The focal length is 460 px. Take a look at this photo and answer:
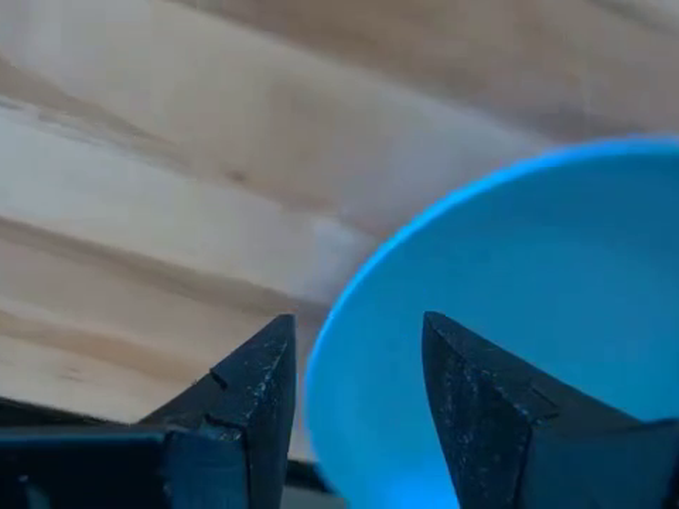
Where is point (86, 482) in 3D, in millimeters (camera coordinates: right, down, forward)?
(-20, 18, 35)

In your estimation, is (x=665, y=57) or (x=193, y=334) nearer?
(x=665, y=57)

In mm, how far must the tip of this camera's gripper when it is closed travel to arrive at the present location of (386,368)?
90

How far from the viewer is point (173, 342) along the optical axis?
193 mm

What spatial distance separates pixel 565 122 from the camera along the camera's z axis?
0.517 ft

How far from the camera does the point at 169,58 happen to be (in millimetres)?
140

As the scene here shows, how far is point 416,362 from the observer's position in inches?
7.79

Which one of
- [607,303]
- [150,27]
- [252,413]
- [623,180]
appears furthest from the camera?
[607,303]

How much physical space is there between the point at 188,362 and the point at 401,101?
0.139m

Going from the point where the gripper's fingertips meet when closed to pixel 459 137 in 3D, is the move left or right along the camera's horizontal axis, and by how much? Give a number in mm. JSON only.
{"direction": "right", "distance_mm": 35}

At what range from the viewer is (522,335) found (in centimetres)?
19.8

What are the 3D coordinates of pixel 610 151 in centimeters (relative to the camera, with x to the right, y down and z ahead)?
(8.2, -3.1, 14.2)

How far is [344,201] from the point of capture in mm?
166

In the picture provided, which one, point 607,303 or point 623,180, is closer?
point 623,180

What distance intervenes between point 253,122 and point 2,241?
107 millimetres

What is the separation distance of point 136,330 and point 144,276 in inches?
1.09

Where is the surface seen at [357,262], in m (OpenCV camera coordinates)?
(0.007, 0.003, 0.179)

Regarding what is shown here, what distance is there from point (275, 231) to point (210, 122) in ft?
0.147

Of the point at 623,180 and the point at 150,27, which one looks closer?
the point at 150,27

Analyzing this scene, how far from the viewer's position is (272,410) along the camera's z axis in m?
0.071

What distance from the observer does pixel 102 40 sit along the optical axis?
0.136 m

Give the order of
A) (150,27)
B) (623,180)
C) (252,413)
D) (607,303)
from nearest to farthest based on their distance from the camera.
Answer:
1. (252,413)
2. (150,27)
3. (623,180)
4. (607,303)

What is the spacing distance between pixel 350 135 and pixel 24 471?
5.38 inches

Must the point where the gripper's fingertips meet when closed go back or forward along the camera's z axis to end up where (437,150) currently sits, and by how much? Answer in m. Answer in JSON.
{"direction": "forward", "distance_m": 0.050}

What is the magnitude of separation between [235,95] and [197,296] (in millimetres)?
80

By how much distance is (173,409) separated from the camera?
0.201 feet

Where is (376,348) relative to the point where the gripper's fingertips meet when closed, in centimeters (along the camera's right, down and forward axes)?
(1.0, 1.9, 7.6)
